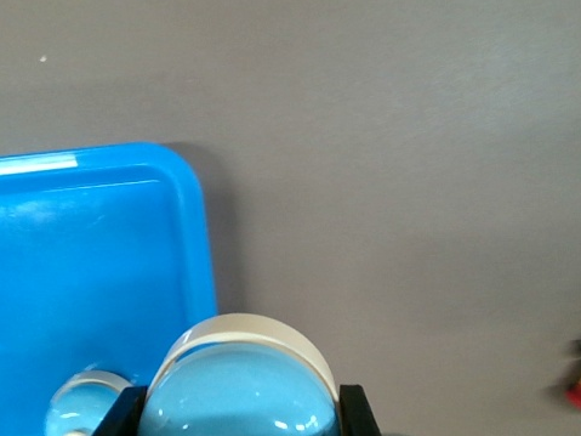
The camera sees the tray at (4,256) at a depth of 0.32 metres.
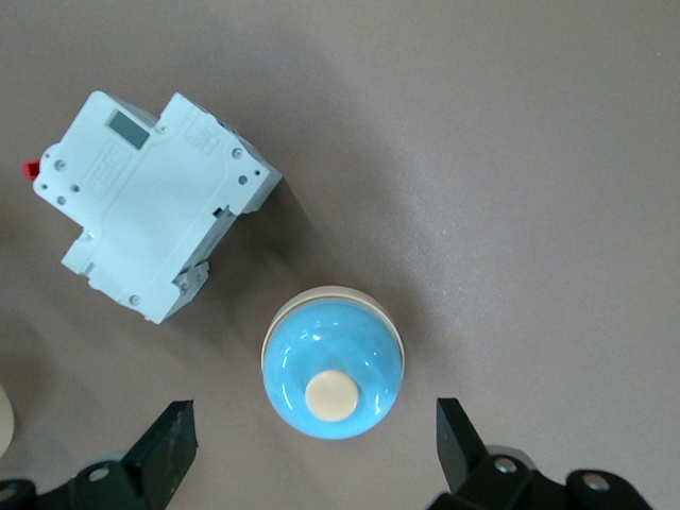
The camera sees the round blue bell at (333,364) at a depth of 0.16 metres.
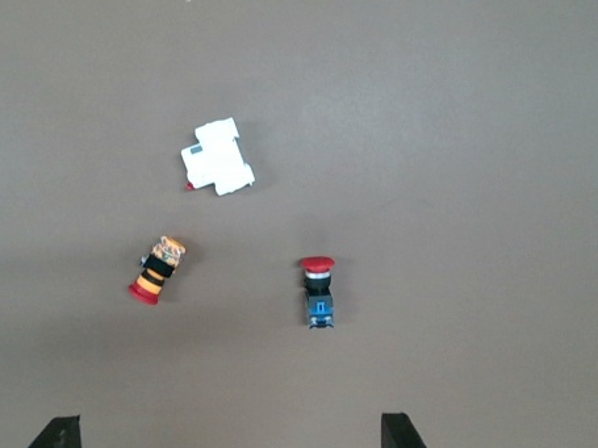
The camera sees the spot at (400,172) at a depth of 0.60 metres.
